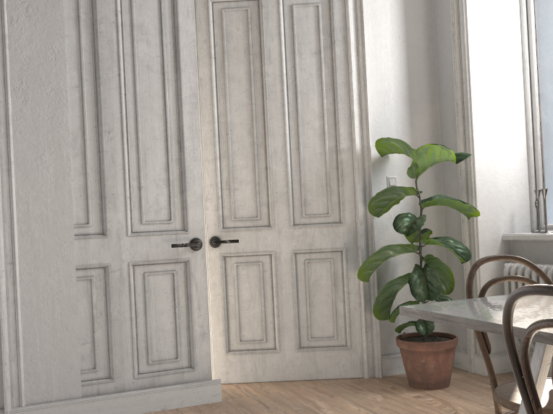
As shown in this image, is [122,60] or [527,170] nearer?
[122,60]

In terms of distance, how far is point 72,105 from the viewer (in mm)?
3786

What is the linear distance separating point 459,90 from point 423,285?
1.42 m

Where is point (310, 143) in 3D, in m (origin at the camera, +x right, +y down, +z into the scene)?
(0.23, -0.44, 4.46)

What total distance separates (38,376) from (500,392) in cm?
255

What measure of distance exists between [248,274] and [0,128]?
183 centimetres

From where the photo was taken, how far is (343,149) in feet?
14.6

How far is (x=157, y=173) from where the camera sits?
13.0 ft

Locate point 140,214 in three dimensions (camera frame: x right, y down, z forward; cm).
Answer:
(-83, 4, 390)

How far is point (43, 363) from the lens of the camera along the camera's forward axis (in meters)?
3.62

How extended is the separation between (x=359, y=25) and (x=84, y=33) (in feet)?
6.01

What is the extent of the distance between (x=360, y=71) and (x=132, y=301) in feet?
7.13

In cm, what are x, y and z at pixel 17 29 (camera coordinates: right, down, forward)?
(-146, -100, 365)

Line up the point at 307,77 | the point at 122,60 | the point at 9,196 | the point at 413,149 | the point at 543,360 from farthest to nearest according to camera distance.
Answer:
the point at 307,77
the point at 413,149
the point at 122,60
the point at 9,196
the point at 543,360

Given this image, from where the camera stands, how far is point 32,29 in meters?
3.69

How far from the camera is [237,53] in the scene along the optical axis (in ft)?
14.7

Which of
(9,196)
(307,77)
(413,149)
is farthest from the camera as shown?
(307,77)

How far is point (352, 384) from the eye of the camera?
13.9ft

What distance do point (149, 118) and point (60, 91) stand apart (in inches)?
21.1

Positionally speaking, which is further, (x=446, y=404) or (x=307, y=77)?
(x=307, y=77)

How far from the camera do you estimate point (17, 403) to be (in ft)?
11.7

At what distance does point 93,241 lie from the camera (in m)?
3.77

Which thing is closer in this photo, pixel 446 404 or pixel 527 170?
pixel 446 404
